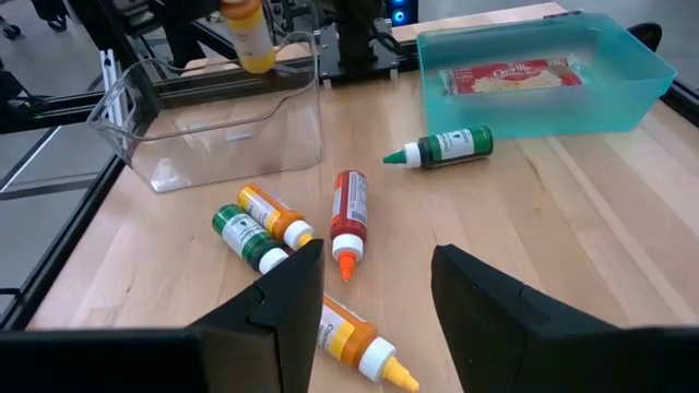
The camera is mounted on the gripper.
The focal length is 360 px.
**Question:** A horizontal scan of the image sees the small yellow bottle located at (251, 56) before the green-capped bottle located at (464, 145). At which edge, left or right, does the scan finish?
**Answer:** right

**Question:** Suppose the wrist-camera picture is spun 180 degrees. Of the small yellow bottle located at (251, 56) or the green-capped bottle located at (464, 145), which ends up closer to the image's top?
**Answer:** the green-capped bottle

